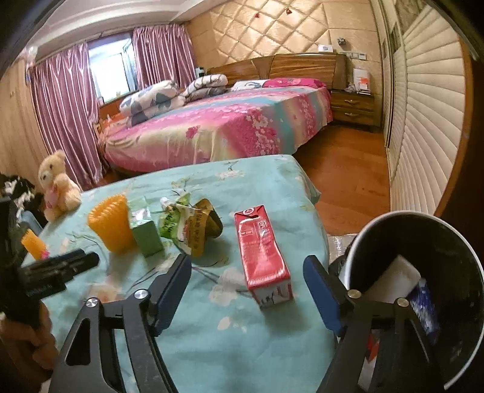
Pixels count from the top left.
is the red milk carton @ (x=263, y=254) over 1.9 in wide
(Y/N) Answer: N.
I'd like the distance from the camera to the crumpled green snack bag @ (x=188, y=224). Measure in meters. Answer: Estimated at 0.197 m.
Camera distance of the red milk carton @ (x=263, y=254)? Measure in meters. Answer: Estimated at 0.142 m.
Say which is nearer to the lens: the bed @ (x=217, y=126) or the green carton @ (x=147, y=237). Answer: That's the green carton.
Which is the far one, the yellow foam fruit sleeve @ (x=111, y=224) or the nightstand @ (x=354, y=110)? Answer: The nightstand is further.
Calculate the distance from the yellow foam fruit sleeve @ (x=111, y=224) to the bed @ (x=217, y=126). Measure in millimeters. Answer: Straight line: 563 mm.
